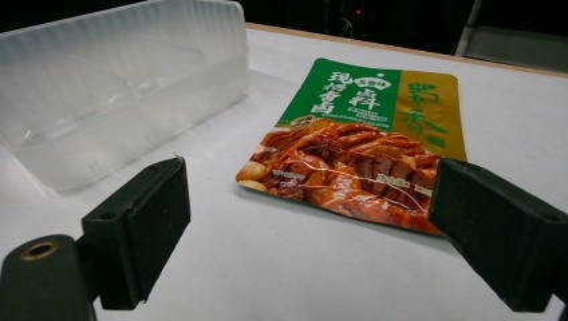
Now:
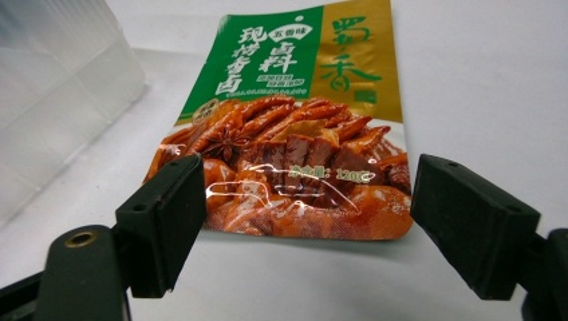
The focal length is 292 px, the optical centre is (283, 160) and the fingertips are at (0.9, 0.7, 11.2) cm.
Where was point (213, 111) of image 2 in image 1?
[311, 123]
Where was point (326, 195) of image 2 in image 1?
[405, 200]
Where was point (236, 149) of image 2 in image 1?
[332, 153]
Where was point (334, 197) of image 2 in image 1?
[411, 202]
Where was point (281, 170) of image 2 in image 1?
[371, 175]
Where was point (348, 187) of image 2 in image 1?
[423, 198]
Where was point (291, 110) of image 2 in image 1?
[377, 136]
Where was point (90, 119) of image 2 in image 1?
[204, 106]
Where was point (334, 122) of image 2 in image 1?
[412, 152]
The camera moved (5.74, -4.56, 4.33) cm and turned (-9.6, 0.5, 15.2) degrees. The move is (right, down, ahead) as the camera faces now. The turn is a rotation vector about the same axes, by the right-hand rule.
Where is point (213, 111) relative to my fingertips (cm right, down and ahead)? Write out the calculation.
In image 1: (311, 123)
Lens distortion: small
Corrected for the turn = (311, 123) rotated by (9.6, -0.5, -15.2) degrees = (292, 66)
Disparity in x = 292 - 213 = 79 px
Pixels from centre = 292 - 283 = 9 px
Depth = (focal length * move right - pixels from centre * move ahead) / disparity = (292 * 5.74 - 9 * 4.33) / 79 = (1676.08 - 38.97) / 79 = 1637.11 / 79 = 20.7 cm
Right of the camera = (x - centre x) * depth / focal length = (213 - 283) * 20.7 / 292 = -5.0 cm
Down from the camera = (y - centre y) * depth / focal length = (111 - 160) * 20.7 / 292 = -3.5 cm
From the fingertips = (right, down, depth) - fingertips = (-5.0, -3.5, 20.7) - (0.9, 0.7, 11.2) = (-5.9, -4.2, 9.5) cm
Would closing now pinch that exact spot? no
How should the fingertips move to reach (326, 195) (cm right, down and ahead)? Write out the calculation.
In image 1: (405, 200)
Lens distortion: small
Corrected for the turn = (405, 200) rotated by (9.6, -0.5, -15.2) degrees = (402, 118)
Disparity in y = 118 - 195 = -77 px
Pixels from centre = 118 - 160 = -42 px
Depth = (focal length * move down - pixels from centre * move ahead) / disparity = (292 * (-4.56) - (-42) * 4.33) / (-77) = (-1331.52 - (-181.86)) / (-77) = -1149.66 / (-77) = 14.9 cm
Right of the camera = (x - centre x) * depth / focal length = (326 - 283) * 14.9 / 292 = 2.2 cm
Down from the camera = (y - centre y) * depth / focal length = (195 - 160) * 14.9 / 292 = 1.8 cm
From the fingertips = (right, down, depth) - fingertips = (2.2, 1.8, 14.9) - (0.9, 0.7, 11.2) = (1.3, 1.1, 3.7) cm
Would closing now pinch that exact spot? no
